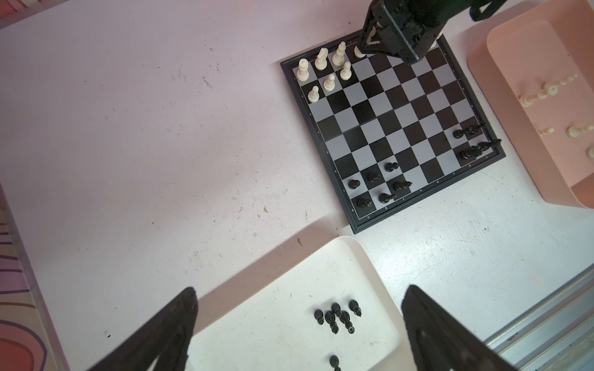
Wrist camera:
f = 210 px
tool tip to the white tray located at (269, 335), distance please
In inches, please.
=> 9.1
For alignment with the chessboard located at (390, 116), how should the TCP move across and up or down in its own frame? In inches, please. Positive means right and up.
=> 5.4, 1.3
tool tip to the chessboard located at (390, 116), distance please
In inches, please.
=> 11.1
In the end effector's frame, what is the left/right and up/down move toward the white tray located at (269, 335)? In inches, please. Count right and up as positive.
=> -1.5, -8.1
